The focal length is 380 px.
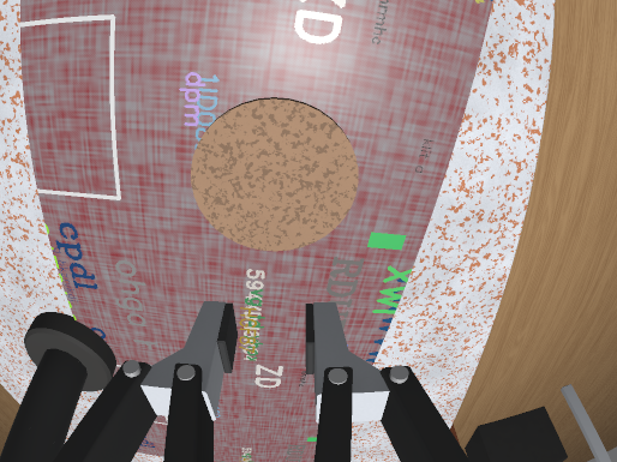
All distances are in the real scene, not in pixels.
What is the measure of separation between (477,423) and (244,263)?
7.173 ft

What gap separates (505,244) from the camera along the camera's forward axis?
25.0 cm

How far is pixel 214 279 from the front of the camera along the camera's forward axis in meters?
0.25

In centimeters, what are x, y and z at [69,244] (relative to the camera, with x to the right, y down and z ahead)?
(-16.8, 1.0, 22.7)

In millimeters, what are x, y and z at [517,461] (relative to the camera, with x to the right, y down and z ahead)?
(1166, 1308, 1605)

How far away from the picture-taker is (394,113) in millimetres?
192

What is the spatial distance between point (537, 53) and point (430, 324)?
21.8 cm

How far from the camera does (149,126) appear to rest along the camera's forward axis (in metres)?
0.19

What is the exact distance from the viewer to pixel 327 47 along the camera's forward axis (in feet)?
0.56

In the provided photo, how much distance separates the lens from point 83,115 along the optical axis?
18.0 cm

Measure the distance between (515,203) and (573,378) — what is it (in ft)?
7.36

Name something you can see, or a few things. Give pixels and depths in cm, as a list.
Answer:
- coaster [274,174]: 20.4 cm

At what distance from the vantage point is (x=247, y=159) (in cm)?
19.8

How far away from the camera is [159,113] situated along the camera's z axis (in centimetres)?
18.4
